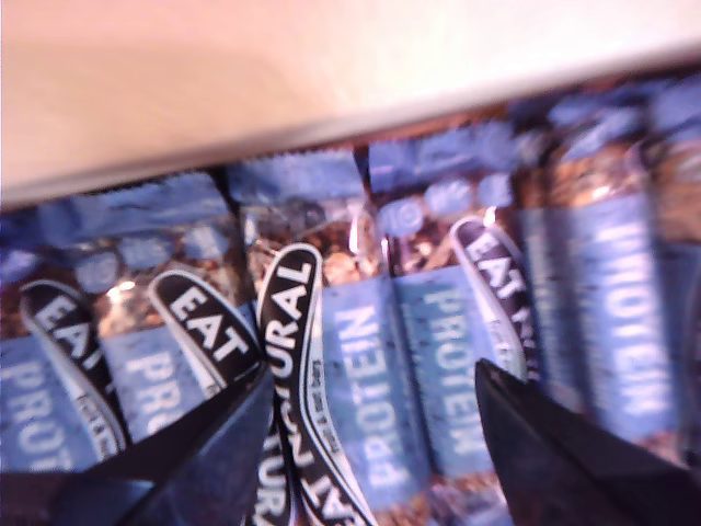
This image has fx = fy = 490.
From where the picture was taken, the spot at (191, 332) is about 5.2 inches away.
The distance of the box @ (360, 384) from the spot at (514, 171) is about 2.9 inches.
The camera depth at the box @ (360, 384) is 5.4 inches.
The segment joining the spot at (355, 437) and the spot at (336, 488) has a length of 0.6 inches.
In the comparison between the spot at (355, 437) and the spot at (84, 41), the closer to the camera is the spot at (84, 41).
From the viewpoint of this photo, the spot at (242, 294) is 5.3 inches away.
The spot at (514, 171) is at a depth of 5.4 inches.
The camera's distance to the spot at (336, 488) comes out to 5.6 inches.
